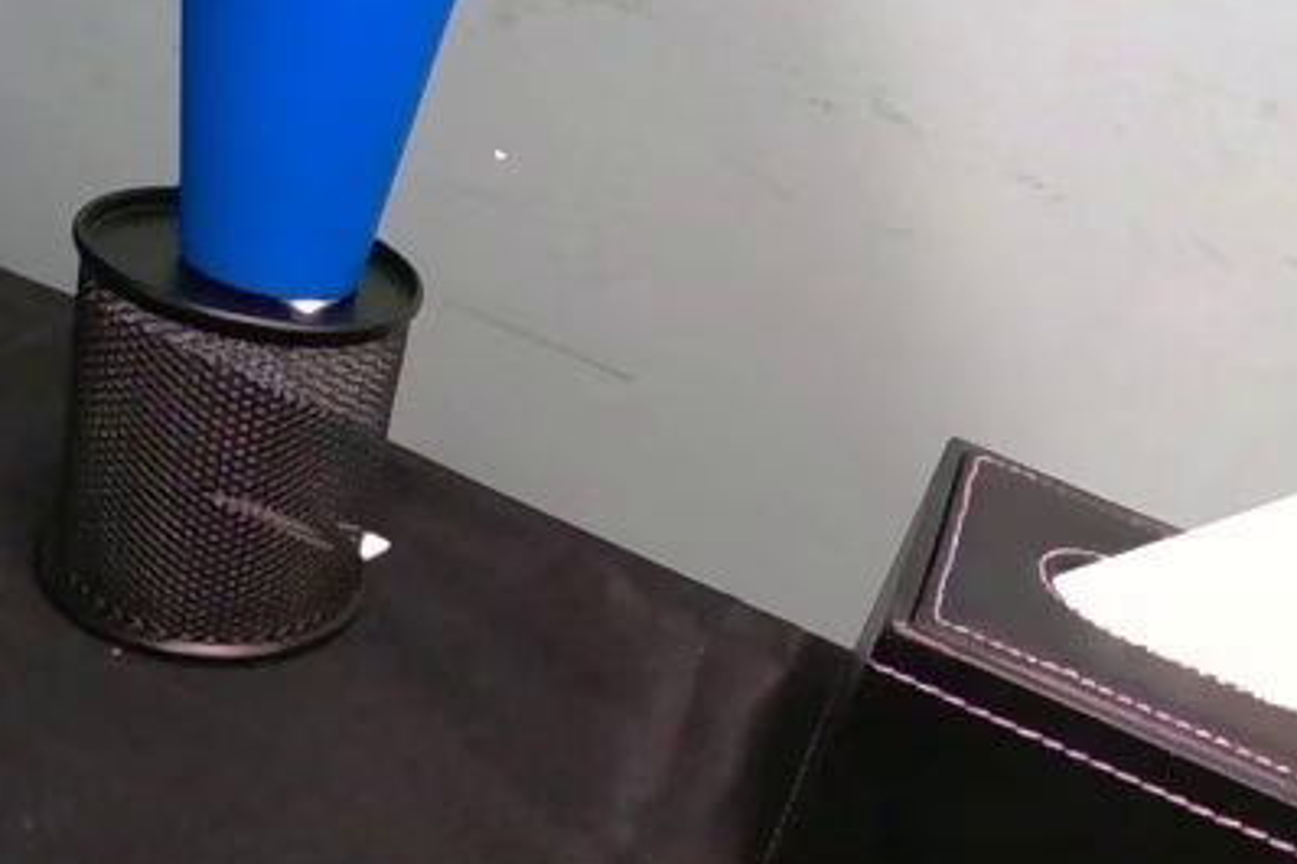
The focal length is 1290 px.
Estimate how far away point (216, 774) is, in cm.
29.9
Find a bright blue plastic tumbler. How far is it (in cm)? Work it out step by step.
Position in the image: (314, 11)
Endpoints: (182, 69), (407, 138)
Size in pixels = sqrt((407 - 182)**2 + (138 - 69)**2) = 235 px
Physical size ~ 5.0 cm
Distance = focal length * physical size / size in pixels = 1290 * 5.0 / 235 = 27.4 cm
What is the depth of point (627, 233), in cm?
68.2
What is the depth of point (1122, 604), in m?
0.30
